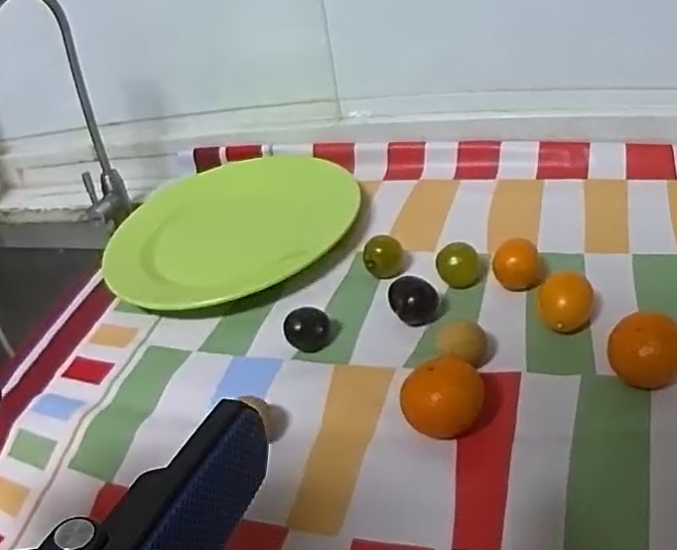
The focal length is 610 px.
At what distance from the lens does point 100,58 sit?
1.980 ft

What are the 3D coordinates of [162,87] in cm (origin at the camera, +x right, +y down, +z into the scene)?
(-19.1, -18.4, 60.0)

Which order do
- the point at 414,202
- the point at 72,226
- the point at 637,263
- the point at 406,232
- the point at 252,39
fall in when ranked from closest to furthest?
the point at 637,263
the point at 406,232
the point at 414,202
the point at 252,39
the point at 72,226

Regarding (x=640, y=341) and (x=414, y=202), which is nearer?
(x=640, y=341)

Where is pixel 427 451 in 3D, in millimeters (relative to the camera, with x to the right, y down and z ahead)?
(40, 85, 287)

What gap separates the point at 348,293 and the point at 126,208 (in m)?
0.29

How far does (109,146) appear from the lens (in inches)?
25.53

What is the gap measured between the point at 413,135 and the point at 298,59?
0.423 ft

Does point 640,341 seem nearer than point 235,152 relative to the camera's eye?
Yes

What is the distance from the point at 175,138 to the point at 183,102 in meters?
0.04

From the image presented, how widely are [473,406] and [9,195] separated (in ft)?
2.27

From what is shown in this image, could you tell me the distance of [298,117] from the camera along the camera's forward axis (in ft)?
1.86

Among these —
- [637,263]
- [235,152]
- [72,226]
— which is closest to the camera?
[637,263]

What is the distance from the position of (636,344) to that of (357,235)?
24.1 centimetres

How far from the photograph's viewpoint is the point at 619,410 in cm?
27.5

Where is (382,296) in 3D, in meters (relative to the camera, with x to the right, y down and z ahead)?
(0.028, 0.014, 0.395)

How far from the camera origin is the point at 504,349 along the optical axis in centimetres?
32.9

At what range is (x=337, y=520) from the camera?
10.49 inches

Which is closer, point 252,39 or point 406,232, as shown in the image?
point 406,232

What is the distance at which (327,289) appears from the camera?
41.4 centimetres

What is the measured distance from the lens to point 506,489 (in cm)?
25.7

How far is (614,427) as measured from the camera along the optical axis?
0.27 metres

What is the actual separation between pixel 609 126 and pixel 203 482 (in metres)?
0.47
